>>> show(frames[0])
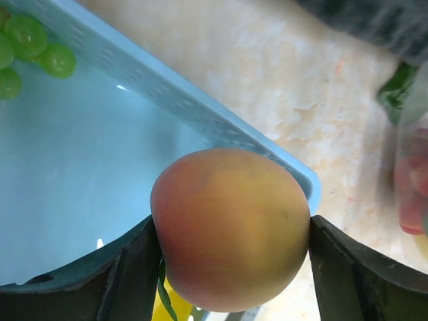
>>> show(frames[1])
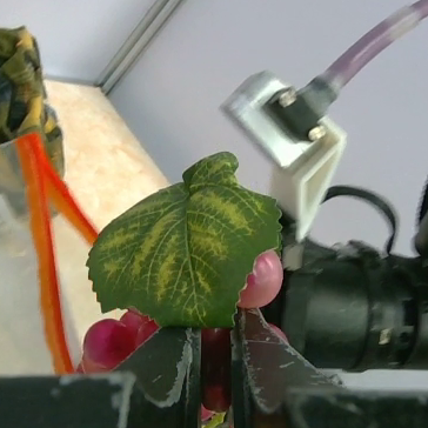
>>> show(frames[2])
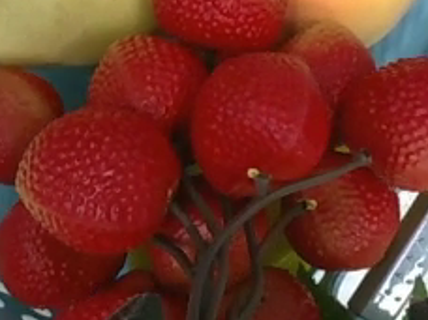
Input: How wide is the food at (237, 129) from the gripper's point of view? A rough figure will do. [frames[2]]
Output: 4 centimeters
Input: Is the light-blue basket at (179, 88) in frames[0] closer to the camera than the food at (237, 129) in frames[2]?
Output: Yep
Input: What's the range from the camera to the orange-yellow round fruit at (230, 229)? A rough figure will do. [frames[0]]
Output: 11 centimeters
